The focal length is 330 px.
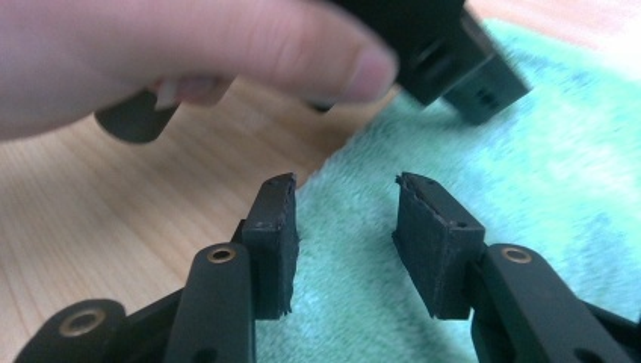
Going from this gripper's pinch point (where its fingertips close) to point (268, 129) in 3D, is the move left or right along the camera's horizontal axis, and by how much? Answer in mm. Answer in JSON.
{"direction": "left", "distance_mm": 32}

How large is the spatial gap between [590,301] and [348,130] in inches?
3.92

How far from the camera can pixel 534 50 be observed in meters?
0.15

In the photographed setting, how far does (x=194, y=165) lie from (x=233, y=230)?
38mm

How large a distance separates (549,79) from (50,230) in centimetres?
22.2

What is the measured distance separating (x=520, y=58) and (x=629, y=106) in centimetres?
4.5

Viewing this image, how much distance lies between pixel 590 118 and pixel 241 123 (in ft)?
0.48

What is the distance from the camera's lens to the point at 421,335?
0.291 feet

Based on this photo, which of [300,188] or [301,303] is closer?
[301,303]

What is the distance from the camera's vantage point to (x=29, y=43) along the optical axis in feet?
0.21

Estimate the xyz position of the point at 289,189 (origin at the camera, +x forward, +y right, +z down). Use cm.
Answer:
(9.1, -0.8, 0.2)

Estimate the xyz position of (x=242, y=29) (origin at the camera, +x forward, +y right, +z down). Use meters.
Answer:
(0.068, -0.016, -0.031)

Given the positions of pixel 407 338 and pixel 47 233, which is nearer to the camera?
pixel 407 338

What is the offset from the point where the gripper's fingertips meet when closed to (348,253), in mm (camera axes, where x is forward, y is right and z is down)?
(2, 1, 19)

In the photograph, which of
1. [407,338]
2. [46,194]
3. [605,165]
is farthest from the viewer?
[46,194]

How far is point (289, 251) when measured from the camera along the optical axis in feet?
0.27

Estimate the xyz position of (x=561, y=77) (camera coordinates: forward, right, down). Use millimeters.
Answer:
(141, 105, -45)

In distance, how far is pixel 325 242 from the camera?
112 millimetres

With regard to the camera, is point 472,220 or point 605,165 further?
point 605,165

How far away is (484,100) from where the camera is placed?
12.1cm

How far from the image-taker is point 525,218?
11.2 cm

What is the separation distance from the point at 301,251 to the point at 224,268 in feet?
0.14

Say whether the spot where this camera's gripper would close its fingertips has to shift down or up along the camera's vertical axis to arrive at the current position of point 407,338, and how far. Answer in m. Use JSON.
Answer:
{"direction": "down", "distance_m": 0.040}

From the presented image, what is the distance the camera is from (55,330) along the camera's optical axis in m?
0.05

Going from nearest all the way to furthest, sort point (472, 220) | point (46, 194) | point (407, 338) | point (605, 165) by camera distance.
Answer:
point (472, 220) < point (407, 338) < point (605, 165) < point (46, 194)

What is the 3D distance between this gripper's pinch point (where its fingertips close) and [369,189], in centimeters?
1.4

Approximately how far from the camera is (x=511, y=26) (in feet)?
0.53
